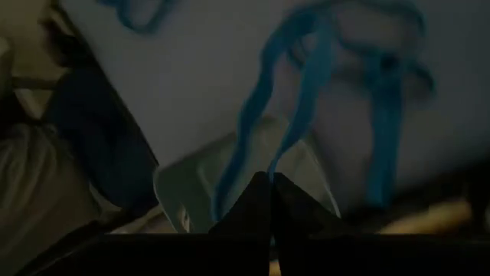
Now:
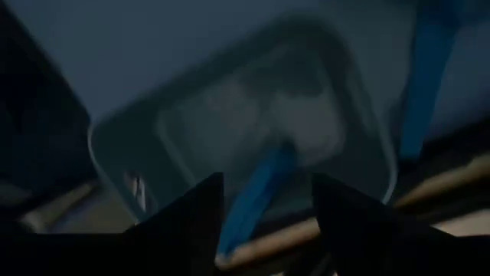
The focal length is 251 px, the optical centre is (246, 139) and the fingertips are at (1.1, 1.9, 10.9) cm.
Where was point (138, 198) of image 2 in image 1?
[184, 222]
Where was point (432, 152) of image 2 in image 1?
[395, 201]
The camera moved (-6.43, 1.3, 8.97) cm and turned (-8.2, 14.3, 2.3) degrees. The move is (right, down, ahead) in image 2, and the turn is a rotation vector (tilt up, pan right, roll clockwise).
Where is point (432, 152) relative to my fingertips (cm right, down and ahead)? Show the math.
In image 1: (395, 201)
Lens distortion: small
With the camera's turn undone = (395, 201) rotated by (8.2, -14.3, -2.3) degrees = (319, 155)
Parallax in x = 319 - 432 = -113 px
Pixels from centre = 319 - 246 = 73 px
Depth = (focal length × move right - pixels from centre × move ahead) / parallax = (251 × (-6.43) - 73 × 8.97) / (-113) = (-1613.93 - 654.81) / (-113) = -2268.74 / (-113) = 20.1 cm
Right of the camera ≈ 15.1 cm
Down from the camera ≈ 1.0 cm
From the fingertips = (right, down, depth) - fingertips = (15.1, 1.0, 20.1) - (1.1, 1.9, 10.9) = (14.0, -0.9, 9.2) cm
Between the fingers? no
